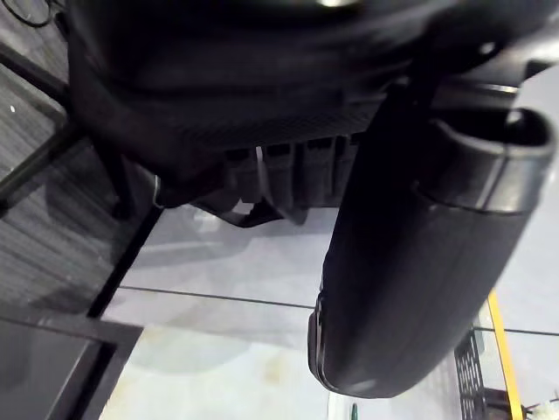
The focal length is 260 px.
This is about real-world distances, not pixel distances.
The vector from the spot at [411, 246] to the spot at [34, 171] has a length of 74.7 cm.
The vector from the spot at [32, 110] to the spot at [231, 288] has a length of 65.5 cm.
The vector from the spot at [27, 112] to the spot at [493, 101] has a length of 92.0 cm.
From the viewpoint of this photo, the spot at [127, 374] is 17.5 cm away.
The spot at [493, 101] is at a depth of 3.7 cm.
